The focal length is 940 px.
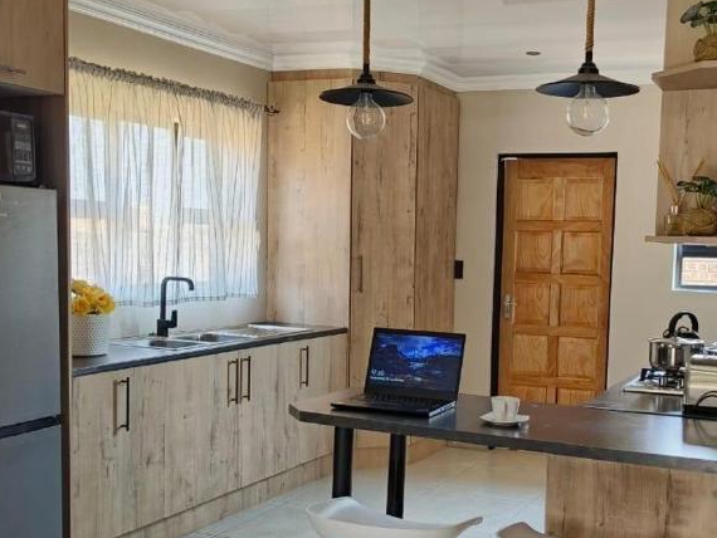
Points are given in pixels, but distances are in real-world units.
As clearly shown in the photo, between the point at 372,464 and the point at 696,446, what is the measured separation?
3773 millimetres

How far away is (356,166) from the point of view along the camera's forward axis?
574 cm

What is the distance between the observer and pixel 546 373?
635 centimetres

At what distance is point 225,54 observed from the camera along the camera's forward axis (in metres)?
5.57

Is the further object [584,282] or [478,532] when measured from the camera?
[584,282]

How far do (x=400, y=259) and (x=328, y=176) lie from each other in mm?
675

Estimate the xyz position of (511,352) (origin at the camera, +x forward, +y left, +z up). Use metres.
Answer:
(6.45, -1.07, -0.59)

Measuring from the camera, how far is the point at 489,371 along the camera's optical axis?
6488 mm

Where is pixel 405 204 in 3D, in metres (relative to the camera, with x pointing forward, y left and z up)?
(5.87, -0.30, 0.40)

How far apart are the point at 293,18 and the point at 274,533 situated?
105 inches

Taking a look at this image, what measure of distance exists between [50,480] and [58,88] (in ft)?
4.88

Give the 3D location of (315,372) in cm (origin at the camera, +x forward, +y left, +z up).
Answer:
(544, 25, -60)

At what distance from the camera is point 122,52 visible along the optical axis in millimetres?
4932

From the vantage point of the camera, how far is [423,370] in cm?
280

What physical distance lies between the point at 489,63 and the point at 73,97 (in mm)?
2648

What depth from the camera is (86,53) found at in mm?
4737

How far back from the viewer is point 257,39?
566 centimetres

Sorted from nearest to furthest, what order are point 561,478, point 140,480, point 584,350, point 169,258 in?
point 561,478 → point 140,480 → point 169,258 → point 584,350

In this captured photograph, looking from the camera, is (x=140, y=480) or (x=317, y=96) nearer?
(x=140, y=480)

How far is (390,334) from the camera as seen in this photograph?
2885 millimetres

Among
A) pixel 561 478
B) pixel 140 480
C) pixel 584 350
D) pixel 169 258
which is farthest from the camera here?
pixel 584 350

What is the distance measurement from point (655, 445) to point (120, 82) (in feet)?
11.4

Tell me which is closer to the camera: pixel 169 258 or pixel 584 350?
pixel 169 258
